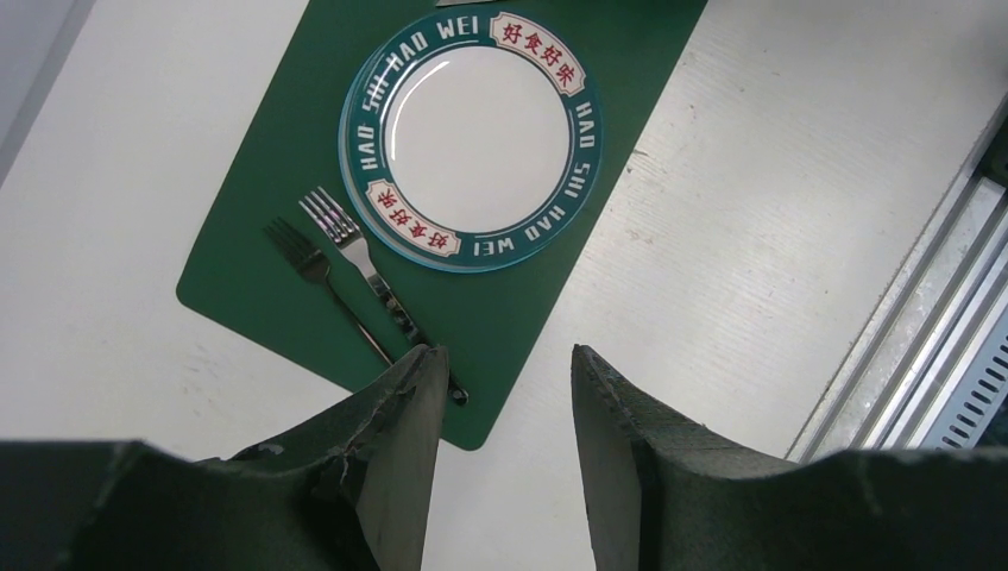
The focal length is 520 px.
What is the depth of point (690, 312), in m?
0.425
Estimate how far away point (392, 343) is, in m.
0.428
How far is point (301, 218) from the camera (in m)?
0.425
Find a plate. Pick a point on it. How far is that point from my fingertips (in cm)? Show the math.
Where the fingertips would meet: at (506, 355), depth ≈ 14.9 cm
Plate: at (471, 119), depth ≈ 41.2 cm
Ahead = object depth - fingertip depth = 41.2 - 14.9 = 26.3 cm
Right of the fingertips ≈ -3.1 cm
Down from the fingertips ≈ -15.6 cm
Distance = sqrt(ahead^2 + right^2 + down^2) = sqrt(26.3^2 + (-3.1)^2 + (-15.6)^2) = 30.7 cm
